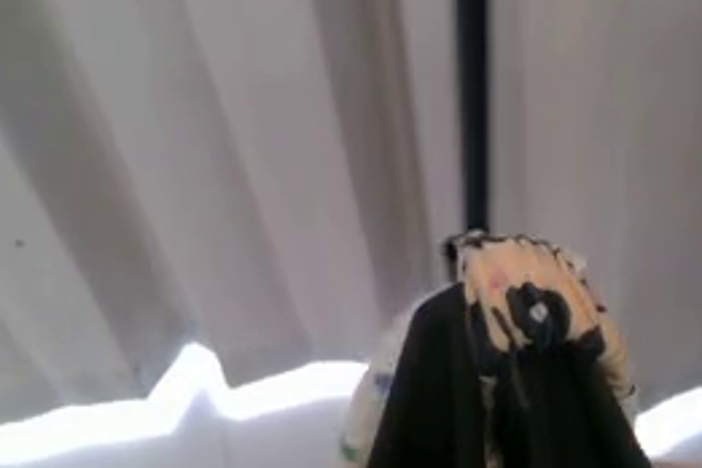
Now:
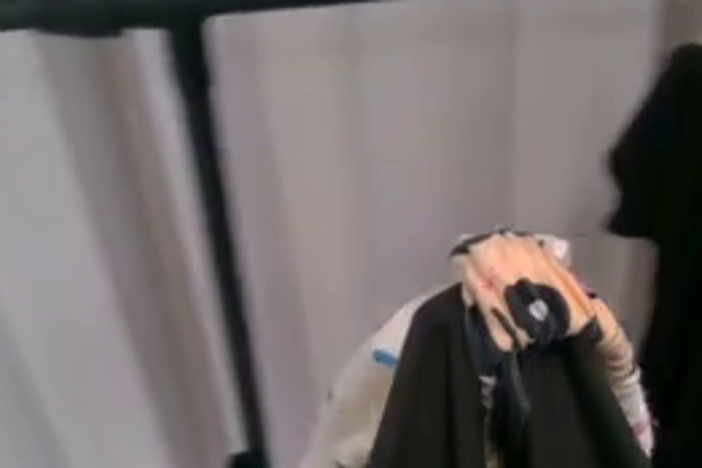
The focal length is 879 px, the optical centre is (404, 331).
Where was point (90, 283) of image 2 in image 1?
[291, 35]
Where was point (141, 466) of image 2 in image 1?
[333, 241]
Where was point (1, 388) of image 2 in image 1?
[198, 147]
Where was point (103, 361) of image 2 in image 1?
[301, 125]
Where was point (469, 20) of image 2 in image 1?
out of view
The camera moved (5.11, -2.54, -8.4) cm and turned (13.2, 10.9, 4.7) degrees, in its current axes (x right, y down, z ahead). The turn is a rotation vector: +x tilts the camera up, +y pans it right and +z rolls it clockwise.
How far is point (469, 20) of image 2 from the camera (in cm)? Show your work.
In image 1: out of view, so can't triangulate
Depth by eye ≈ 84.3 cm
